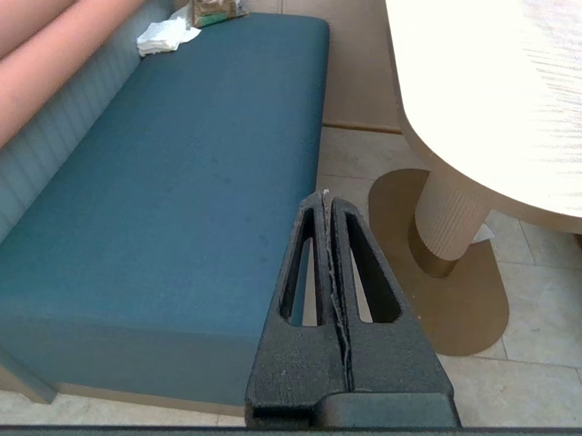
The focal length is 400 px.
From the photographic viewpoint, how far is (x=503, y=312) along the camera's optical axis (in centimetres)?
108.4

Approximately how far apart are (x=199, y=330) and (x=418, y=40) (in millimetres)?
509

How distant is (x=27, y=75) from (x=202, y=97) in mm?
412

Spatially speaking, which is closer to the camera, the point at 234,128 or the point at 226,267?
the point at 226,267

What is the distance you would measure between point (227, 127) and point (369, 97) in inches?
34.32

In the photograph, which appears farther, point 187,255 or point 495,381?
point 495,381

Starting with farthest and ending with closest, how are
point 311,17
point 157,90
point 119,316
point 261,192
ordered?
point 311,17
point 157,90
point 261,192
point 119,316

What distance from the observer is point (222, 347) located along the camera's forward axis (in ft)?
1.89

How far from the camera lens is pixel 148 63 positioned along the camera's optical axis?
1.06 metres

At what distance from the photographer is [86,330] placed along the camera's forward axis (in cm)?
57.0

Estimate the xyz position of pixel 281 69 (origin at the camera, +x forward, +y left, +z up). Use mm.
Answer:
(1052, 26, 396)

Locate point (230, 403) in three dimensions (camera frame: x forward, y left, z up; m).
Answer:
(0.796, 0.126, -0.382)

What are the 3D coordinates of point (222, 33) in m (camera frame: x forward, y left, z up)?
(1.197, 0.209, 0.565)

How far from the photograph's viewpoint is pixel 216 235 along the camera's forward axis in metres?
0.66

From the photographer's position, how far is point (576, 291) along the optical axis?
116.8 cm

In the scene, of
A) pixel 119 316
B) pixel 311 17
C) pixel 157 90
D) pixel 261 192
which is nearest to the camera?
pixel 119 316

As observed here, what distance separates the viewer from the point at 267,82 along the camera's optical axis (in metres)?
1.01

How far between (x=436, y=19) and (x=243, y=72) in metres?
0.56

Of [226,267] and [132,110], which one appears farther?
[132,110]

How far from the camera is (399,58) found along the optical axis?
507 millimetres

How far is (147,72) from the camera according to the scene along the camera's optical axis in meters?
1.03

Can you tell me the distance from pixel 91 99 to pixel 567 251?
1.45m

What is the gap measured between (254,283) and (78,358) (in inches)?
13.93
